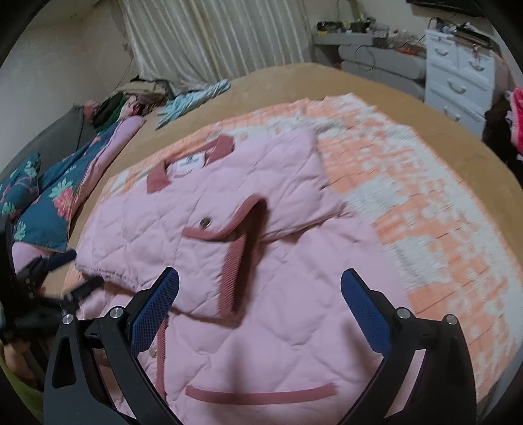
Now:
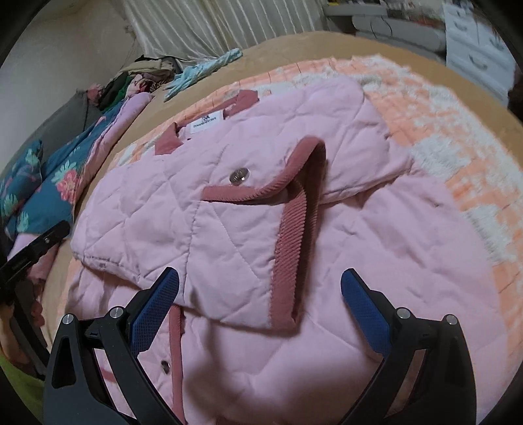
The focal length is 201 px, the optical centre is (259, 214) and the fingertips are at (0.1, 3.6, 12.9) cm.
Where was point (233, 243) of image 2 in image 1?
[199, 265]
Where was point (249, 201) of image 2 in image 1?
[210, 240]
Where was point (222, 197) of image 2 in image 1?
[194, 236]
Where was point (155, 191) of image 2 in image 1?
[150, 226]
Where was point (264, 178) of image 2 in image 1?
[219, 226]
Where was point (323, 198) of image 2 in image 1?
[264, 237]
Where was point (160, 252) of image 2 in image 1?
[154, 269]
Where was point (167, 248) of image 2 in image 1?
[159, 267]
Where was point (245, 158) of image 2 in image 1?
[210, 210]
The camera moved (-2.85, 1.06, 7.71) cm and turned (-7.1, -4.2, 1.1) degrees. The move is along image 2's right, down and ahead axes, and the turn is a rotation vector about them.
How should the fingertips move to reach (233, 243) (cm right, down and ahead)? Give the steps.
Match in image 1: (199, 265)
Lens distortion: too large to triangulate
Depth ≈ 12.8 cm
Right of the camera = (x - centre x) * depth / focal length = (233 - 259) * 12.8 / 201 = -1.7 cm
Down from the camera = (y - centre y) * depth / focal length = (243 - 214) * 12.8 / 201 = 1.8 cm
From the fingertips = (right, down, depth) - fingertips = (-1.7, 1.8, 12.8) - (0.1, 3.6, 12.9) = (-1.8, -1.8, -0.1) cm
Is that point where the fingertips would close? maybe
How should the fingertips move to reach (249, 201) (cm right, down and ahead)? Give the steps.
Match in image 1: (210, 240)
Lens distortion: too large to triangulate
Depth ≈ 13.4 cm
Right of the camera = (x - centre x) * depth / focal length = (249 - 259) * 13.4 / 201 = -0.7 cm
Down from the camera = (y - centre y) * depth / focal length = (201 - 214) * 13.4 / 201 = -0.9 cm
From the fingertips = (right, down, depth) - fingertips = (-0.7, -0.9, 13.4) - (0.1, 3.6, 12.9) = (-0.8, -4.5, 0.5) cm
Is that point where the fingertips would close? no
